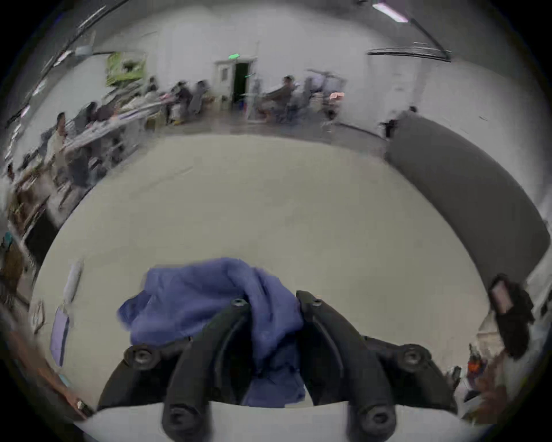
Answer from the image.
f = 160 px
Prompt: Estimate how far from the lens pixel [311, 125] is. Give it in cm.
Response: 470.1 centimetres

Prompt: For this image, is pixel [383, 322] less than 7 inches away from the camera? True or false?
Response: false

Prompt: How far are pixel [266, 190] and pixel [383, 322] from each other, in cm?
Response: 52.4 centimetres

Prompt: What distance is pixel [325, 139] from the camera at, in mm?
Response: 3432 millimetres

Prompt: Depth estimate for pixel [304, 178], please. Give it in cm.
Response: 67.2 centimetres

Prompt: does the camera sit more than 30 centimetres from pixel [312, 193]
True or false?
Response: true

